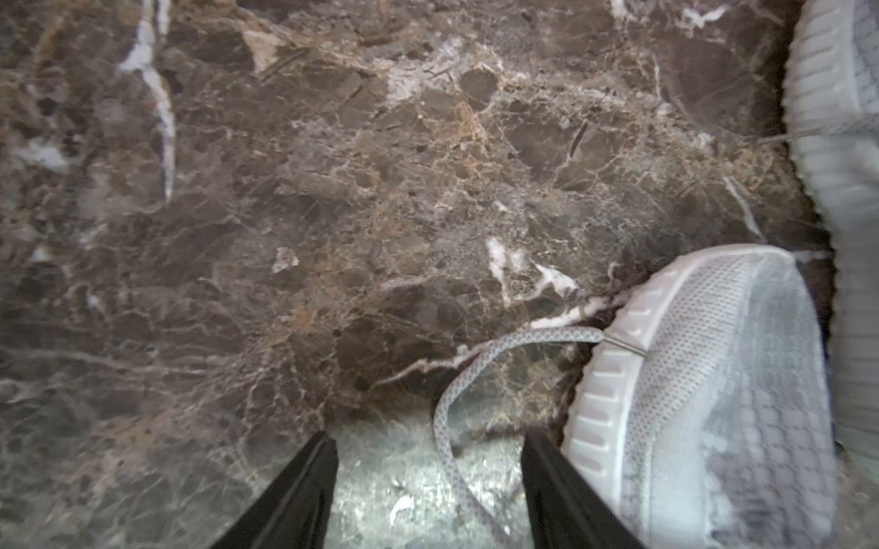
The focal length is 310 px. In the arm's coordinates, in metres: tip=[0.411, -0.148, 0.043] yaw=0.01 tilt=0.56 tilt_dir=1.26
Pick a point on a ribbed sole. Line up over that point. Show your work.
Ribbed sole: pixel (593, 444)
Going straight down, the gripper lands at: (416, 413)
Error right in the picture ≈ 0.066 m
Error up in the picture ≈ -0.011 m
Picture right, in the arm's axes = (cos(yaw), sin(yaw)) = (cos(0.01), sin(0.01)) = (1.000, 0.010)
Picture up, in the arm's axes = (-sin(yaw), cos(yaw)) = (-0.010, 1.000)
Move = error right × picture right + error up × picture up = 0.066 × (1.000, 0.010) + (-0.011) × (-0.010, 1.000) = (0.066, -0.010) m
New position = tip + move = (0.411, -0.148) + (0.066, -0.010) = (0.477, -0.158) m
Distance to move = √(0.066² + (-0.010)²) = 0.067 m
Lined up before moving (within 0.02 m)? 0.067 ≥ 0.02, so no
